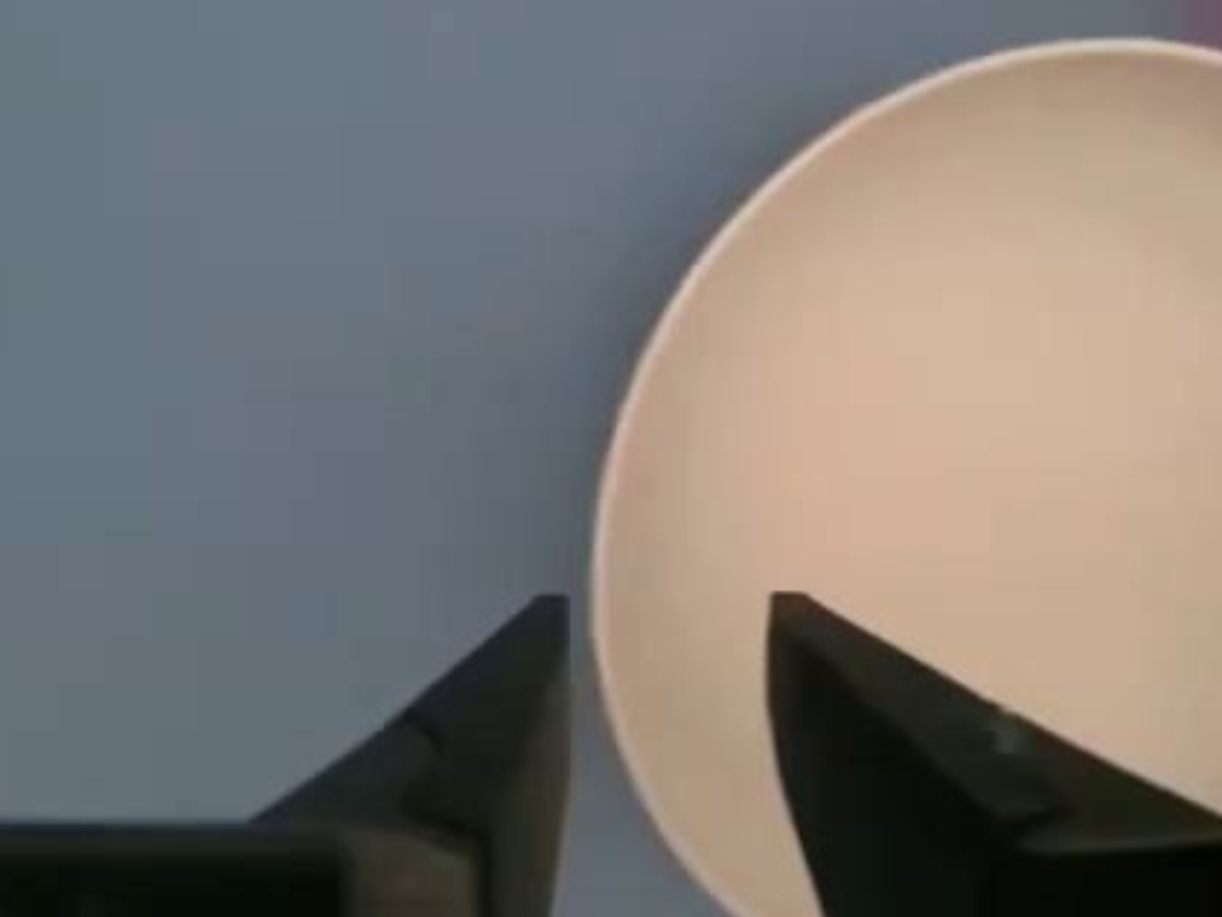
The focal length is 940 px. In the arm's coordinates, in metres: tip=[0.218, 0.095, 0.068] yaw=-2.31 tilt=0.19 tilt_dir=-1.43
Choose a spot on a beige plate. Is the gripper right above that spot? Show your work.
Beige plate: pixel (1066, 403)
Where the gripper would land: (602, 509)
Error right in the image ≈ 0.089 m
Error up in the image ≈ 0.016 m
Image right, in the arm's axes = (cos(yaw), sin(yaw)) = (cos(-2.31), sin(-2.31)) = (-0.674, -0.739)
Image up, in the arm's axes = (-sin(yaw), cos(yaw)) = (0.739, -0.674)
Move = error right * image right + error up * image up = 0.089 * (-0.674, -0.739) + 0.016 * (0.739, -0.674) = (-0.048, -0.077) m
New position = tip + move = (0.218, 0.095) + (-0.048, -0.077) = (0.170, 0.018) m
Distance to move = sqrt((-0.048)^2 + (-0.077)^2) = 0.091 m
Lined up (within 0.02 m)? 0.091 >= 0.02, so no
